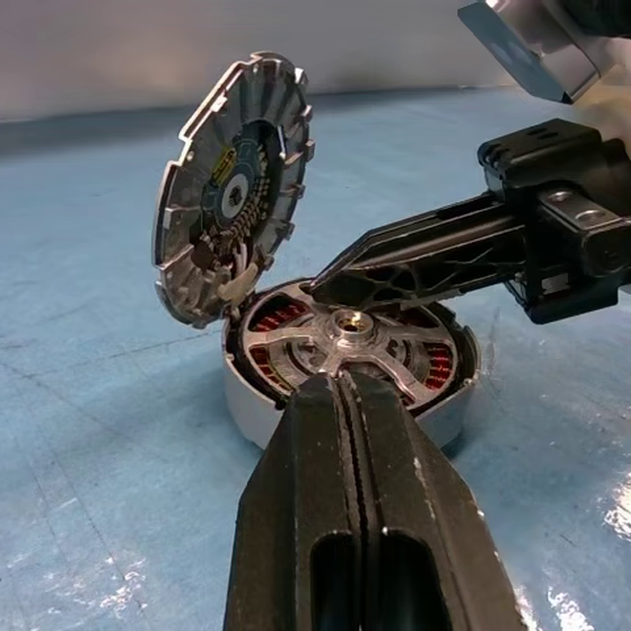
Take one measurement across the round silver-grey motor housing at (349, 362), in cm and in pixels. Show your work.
True span ≈ 8.6 cm
Opposite edges: (224, 363), (479, 362)
Span in pixels = √((479 - 224)² + (363 - 362)²) = 255 px
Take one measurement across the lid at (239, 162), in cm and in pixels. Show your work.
True span ≈ 8.2 cm
Opposite edges: (190, 323), (273, 55)
Span in pixels = √((273 - 190)² + (323 - 55)²) = 281 px
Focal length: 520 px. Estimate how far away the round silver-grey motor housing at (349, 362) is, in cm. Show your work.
Distance from the camera = focal length · true span / span in pixels = 520 · 8.6 / 255 = 17.5 cm
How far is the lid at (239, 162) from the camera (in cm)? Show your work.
Distance from the camera = focal length · true span / span in pixels = 520 · 8.2 / 281 = 15.2 cm
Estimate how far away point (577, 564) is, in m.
0.154
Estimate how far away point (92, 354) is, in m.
0.214
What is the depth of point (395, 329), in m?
0.185
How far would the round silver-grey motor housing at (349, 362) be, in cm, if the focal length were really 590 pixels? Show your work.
Distance from the camera = focal length · true span / span in pixels = 590 · 8.6 / 255 = 19.9 cm
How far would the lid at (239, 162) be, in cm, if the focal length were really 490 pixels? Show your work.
Distance from the camera = focal length · true span / span in pixels = 490 · 8.2 / 281 = 14.3 cm
